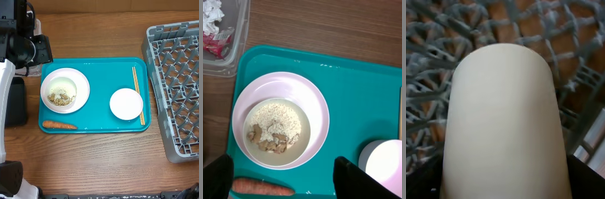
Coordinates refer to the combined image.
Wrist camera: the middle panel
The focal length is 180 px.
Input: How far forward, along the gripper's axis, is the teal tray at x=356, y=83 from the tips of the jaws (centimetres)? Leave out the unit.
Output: 29.4
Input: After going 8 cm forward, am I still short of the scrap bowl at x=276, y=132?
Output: Yes.
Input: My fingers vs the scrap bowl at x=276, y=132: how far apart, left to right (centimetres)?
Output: left 1.3
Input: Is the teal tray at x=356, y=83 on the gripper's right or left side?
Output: right
